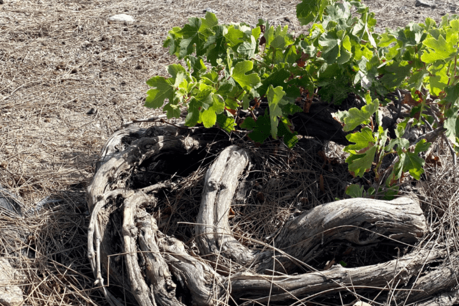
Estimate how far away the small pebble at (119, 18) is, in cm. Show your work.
Opposite edges: (108, 17), (134, 19)
Physical size ≈ 28.6 cm
Size in pixels = sqrt((134 - 108)^2 + (19 - 17)^2) = 26 px
Focal length ≈ 440 px
Depth = focal length * physical size / size in pixels = 440 * 28.6 / 26 = 484.0 cm
